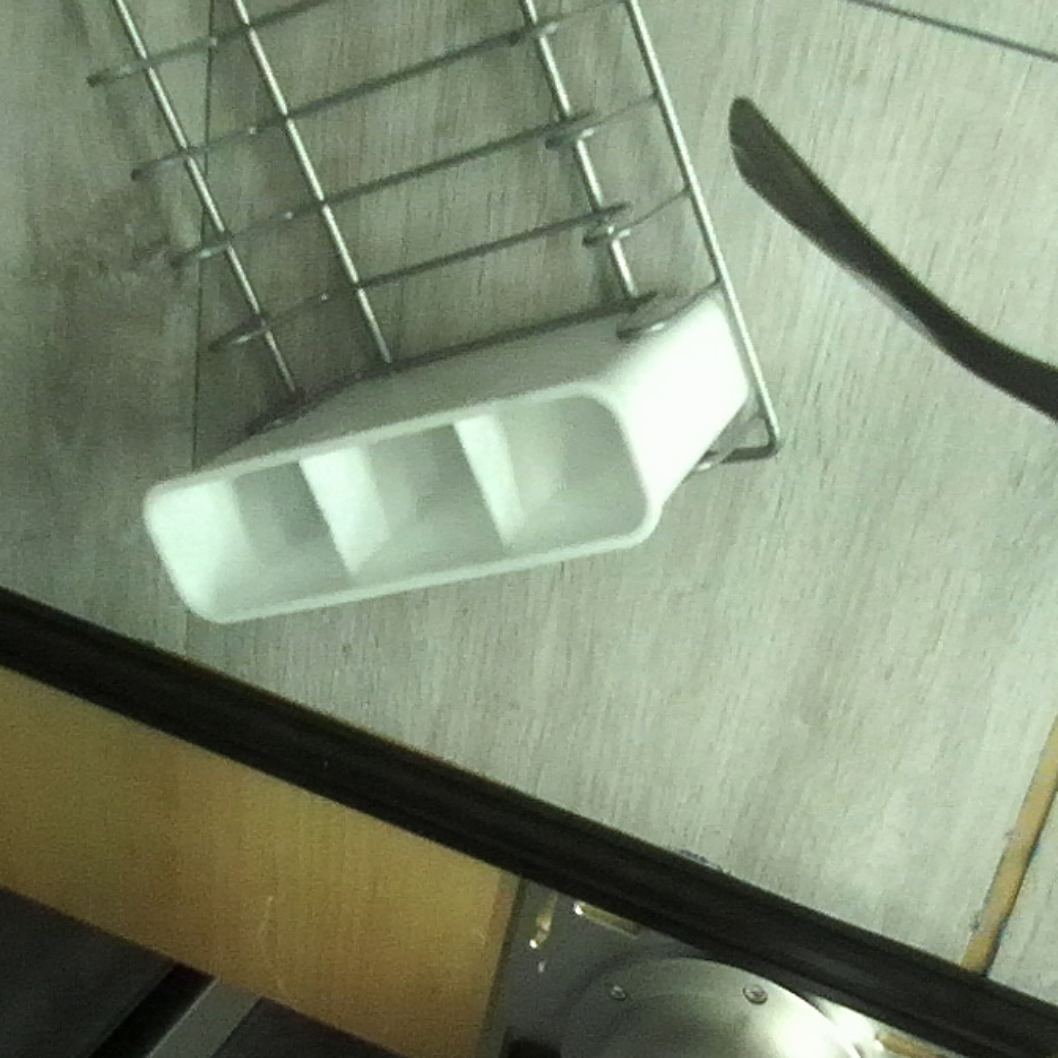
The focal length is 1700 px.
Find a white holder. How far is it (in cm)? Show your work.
Position in the image: (495, 461)
Opposite edges: (156, 547), (747, 400)
Size in the image = √((747 − 156)² + (547 − 400)²) = 609 px
True size ≈ 17.2 cm
Depth = focal length × true size / size in the image = 1700 × 17.2 / 609 = 48.0 cm
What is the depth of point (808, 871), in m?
0.594
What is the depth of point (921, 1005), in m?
0.592
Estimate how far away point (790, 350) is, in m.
0.503
